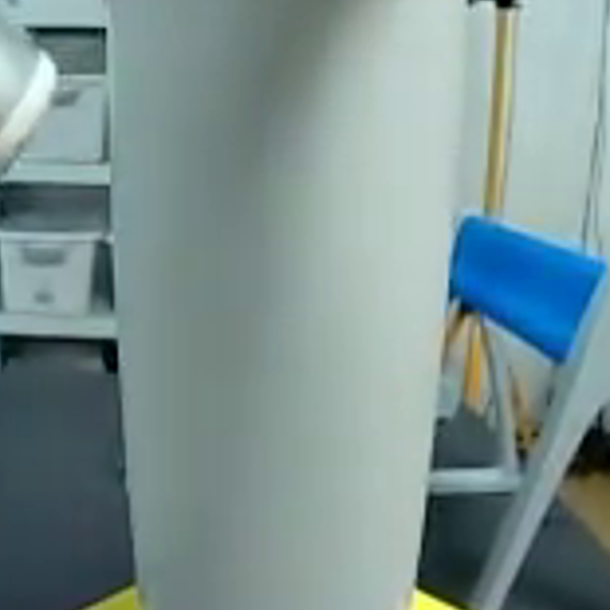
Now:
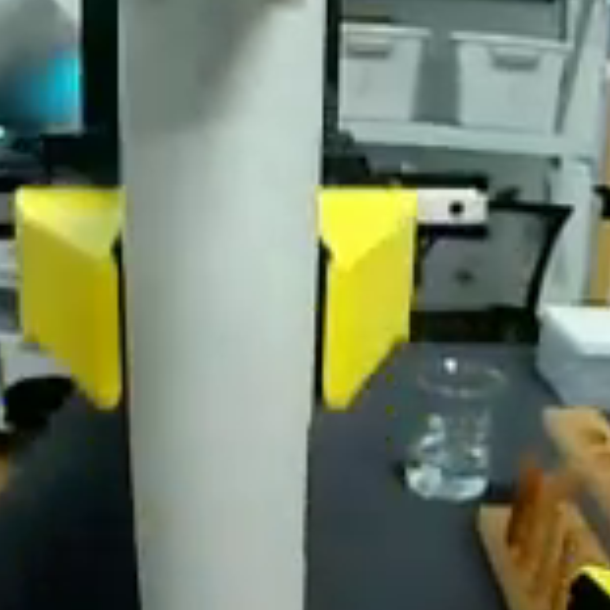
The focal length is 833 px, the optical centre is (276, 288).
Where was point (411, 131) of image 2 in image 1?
hidden
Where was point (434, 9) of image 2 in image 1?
hidden
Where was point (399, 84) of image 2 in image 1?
hidden
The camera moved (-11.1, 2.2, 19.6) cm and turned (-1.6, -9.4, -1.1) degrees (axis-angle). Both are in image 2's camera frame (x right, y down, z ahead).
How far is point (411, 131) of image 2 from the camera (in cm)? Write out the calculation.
Same point in image 1: hidden, so can't triangulate
Depth: about 198.8 cm
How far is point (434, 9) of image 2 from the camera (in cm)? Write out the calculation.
Same point in image 1: hidden, so can't triangulate
Depth: about 230.7 cm
